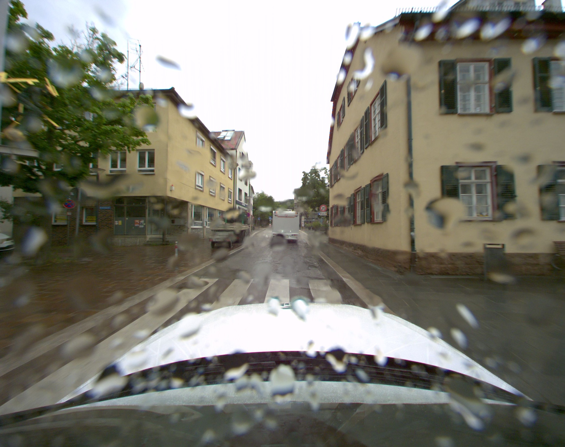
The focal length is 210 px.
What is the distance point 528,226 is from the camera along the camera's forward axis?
597cm

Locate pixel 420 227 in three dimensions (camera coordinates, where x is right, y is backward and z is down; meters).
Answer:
(3.86, -6.08, 0.14)

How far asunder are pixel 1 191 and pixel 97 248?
1013 cm

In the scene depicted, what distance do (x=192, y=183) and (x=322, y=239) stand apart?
1273cm

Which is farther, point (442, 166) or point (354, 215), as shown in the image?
point (354, 215)

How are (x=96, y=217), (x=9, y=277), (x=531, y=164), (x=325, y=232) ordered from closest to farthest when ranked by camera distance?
(x=9, y=277) < (x=531, y=164) < (x=96, y=217) < (x=325, y=232)

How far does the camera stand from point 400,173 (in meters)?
6.19

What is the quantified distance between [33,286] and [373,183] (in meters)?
10.4

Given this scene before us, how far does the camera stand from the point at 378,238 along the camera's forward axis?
7.64 metres

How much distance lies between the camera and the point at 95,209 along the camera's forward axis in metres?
16.2

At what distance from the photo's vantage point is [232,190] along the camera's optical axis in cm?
2972

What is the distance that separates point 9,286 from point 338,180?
14.3 m

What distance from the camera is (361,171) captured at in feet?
31.3

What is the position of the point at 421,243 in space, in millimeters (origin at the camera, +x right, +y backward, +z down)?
(3867, -6074, 612)

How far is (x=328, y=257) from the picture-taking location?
9433mm

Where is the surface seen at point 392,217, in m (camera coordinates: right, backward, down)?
(3.31, -6.62, -0.16)

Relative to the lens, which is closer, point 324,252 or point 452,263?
point 452,263

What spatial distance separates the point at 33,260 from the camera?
8509 millimetres

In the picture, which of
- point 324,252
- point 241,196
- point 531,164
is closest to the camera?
point 531,164

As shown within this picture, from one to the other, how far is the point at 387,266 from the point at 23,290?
369 inches

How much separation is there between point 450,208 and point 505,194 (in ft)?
5.27

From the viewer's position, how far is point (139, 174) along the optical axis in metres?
14.6
